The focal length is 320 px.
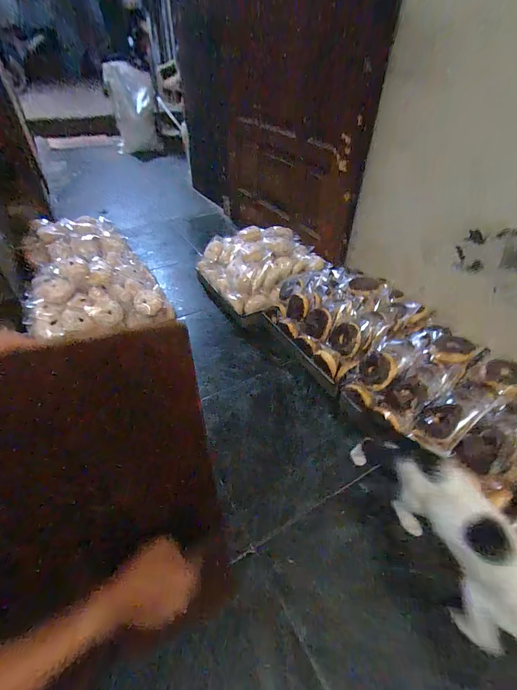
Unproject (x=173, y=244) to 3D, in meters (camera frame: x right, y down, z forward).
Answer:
(-0.450, -0.535, 1.714)

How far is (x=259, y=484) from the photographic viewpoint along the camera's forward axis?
0.797 meters

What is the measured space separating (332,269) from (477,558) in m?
0.942

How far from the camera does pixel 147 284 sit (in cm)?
118.4

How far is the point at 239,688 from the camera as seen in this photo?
21.59 inches

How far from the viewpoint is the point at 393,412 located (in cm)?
77.0

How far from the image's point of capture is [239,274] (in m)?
1.190

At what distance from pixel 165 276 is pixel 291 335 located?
78.8cm

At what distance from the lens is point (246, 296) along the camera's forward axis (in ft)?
3.689

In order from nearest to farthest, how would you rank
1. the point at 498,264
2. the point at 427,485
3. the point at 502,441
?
the point at 427,485, the point at 502,441, the point at 498,264

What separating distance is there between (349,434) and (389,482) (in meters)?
0.137

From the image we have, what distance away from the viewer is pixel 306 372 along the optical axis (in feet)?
3.118

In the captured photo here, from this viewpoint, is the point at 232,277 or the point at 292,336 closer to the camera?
the point at 292,336

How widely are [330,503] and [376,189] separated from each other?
35.88 inches

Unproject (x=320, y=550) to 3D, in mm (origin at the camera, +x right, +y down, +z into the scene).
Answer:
(130, 434, 680)

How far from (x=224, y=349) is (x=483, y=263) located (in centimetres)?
79.0

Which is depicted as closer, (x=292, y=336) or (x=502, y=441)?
(x=502, y=441)

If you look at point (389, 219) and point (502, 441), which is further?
point (389, 219)

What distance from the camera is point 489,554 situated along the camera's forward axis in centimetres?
47.8

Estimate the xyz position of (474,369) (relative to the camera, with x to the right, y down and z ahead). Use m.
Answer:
(0.522, 0.059, 0.778)

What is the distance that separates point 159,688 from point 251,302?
37.01 inches

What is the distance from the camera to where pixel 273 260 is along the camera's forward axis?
46.51 inches

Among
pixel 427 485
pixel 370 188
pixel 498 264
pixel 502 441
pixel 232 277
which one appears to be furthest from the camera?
pixel 232 277
